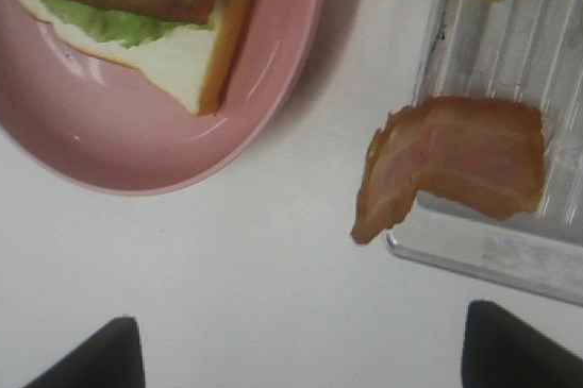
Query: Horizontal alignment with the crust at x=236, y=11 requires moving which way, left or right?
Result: left
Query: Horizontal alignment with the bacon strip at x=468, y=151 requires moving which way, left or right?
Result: right
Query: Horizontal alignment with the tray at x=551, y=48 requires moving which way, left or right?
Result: right
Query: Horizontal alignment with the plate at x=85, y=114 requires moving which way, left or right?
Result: left
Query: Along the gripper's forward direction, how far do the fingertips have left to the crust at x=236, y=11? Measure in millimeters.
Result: 154mm ahead.
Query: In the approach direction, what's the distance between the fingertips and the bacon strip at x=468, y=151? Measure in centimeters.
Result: 12.1cm more.
